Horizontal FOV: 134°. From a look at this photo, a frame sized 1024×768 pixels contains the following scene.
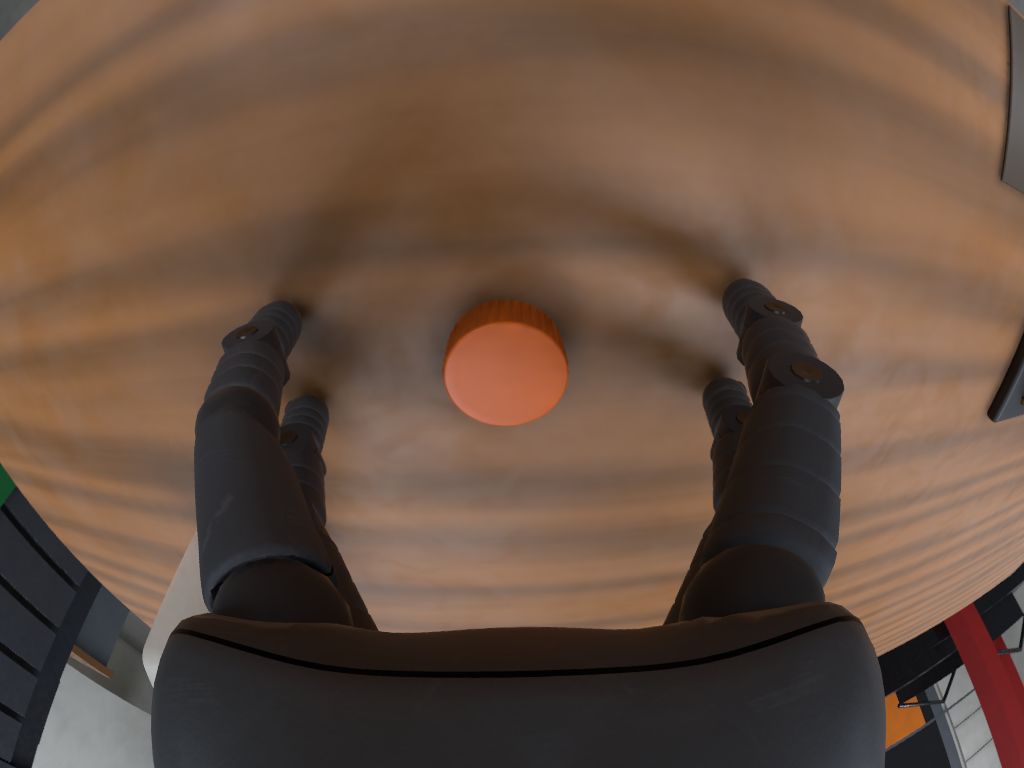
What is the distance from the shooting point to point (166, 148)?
0.095m

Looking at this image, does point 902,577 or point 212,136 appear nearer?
point 212,136

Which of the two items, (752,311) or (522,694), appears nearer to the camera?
(522,694)

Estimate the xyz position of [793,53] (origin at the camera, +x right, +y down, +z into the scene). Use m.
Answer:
(0.084, -0.099, 0.085)

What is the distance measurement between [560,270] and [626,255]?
21mm

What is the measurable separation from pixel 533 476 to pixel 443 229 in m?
0.104

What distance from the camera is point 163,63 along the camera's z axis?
0.079 m

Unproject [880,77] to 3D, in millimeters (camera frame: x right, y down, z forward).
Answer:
(124, -103, 83)

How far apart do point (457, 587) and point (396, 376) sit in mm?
144

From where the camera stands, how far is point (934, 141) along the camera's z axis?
0.299 feet

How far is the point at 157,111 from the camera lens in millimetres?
88

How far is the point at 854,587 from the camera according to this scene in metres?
0.289

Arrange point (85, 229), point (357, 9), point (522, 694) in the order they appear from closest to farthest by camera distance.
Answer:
point (522, 694)
point (357, 9)
point (85, 229)

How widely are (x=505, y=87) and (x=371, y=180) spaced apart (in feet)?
0.148

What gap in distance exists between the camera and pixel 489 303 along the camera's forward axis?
0.131 metres

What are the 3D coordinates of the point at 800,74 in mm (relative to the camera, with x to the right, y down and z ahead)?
(87, -94, 88)

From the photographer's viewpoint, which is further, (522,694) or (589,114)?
(589,114)

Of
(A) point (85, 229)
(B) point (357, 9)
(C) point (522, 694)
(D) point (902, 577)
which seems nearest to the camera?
(C) point (522, 694)

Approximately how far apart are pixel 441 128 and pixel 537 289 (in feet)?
0.183

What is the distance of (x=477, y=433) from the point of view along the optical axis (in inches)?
6.42

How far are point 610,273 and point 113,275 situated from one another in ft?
0.613

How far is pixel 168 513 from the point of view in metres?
0.199

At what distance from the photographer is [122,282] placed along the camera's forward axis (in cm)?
12.0
